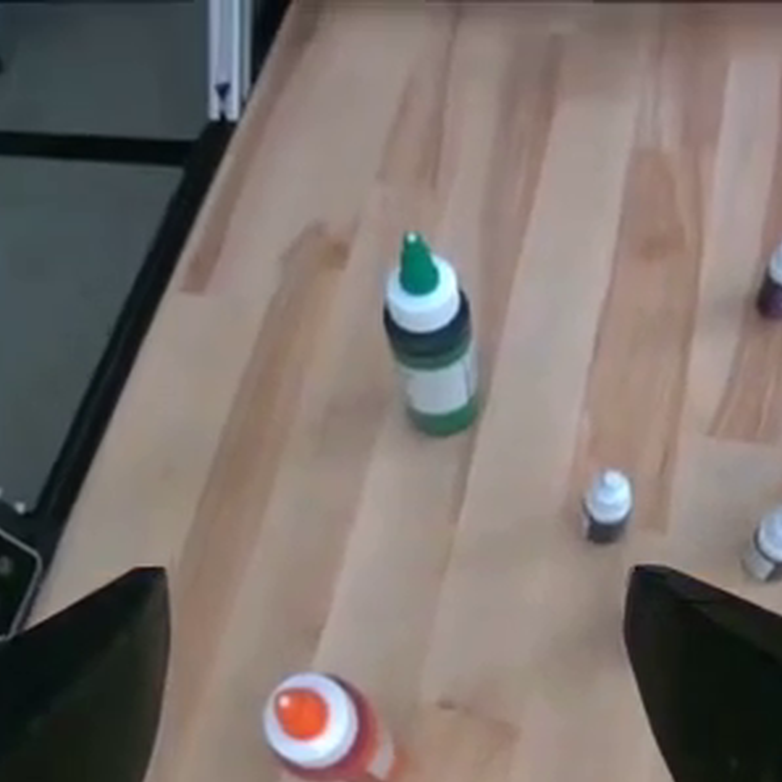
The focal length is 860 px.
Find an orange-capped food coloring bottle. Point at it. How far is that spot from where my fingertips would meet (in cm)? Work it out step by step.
Where the fingertips would meet: pixel (419, 611), depth ≈ 10.9 cm
Orange-capped food coloring bottle: pixel (326, 736), depth ≈ 25.7 cm
Forward = object depth - fingertip depth = 25.7 - 10.9 = 14.8 cm
Right of the fingertips ≈ -1.4 cm
Down from the fingertips ≈ 6.3 cm
Distance = √(forward² + right² + down²) = √(14.8² + (-1.4)² + 6.3²) = 16.1 cm
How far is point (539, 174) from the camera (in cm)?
45.7
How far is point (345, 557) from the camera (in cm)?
38.5
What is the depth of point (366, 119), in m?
0.502
